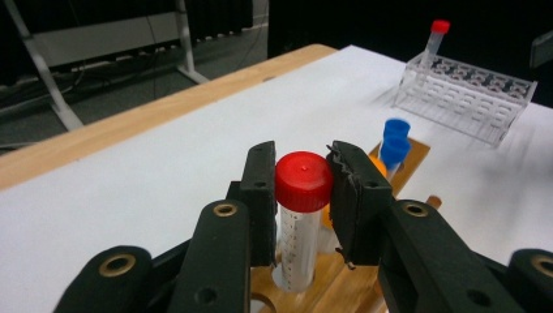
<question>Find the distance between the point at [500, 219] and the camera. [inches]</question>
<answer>around 11.4 in</answer>
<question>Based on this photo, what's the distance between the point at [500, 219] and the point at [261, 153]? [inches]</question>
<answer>around 12.3 in</answer>
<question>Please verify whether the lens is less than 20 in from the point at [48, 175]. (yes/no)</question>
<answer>yes</answer>
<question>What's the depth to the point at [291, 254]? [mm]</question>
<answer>around 106 mm</answer>
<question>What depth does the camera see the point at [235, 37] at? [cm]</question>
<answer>around 251.3 cm</answer>
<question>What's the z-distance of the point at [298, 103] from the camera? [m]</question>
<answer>around 0.449 m</answer>
